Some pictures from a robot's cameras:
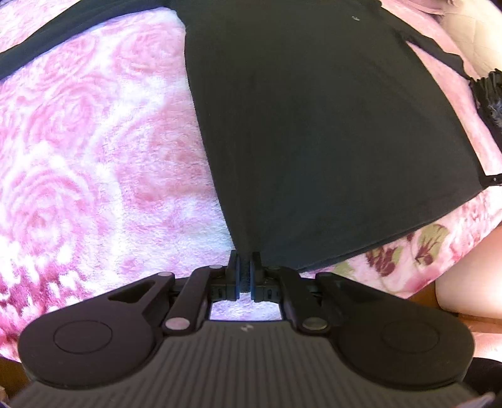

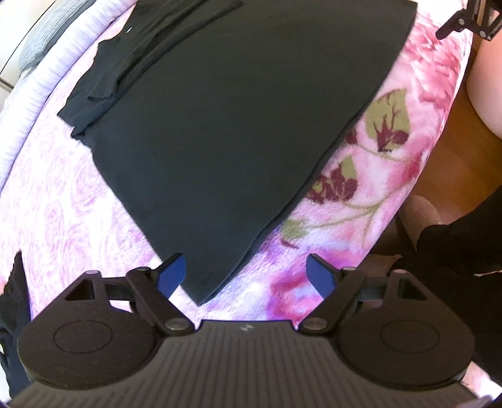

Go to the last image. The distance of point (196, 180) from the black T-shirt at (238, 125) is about 7 cm.
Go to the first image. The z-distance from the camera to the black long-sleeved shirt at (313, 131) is 22 cm.
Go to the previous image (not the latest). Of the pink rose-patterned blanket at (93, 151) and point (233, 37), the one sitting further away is point (233, 37).
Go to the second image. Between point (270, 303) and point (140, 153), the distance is 23 cm.
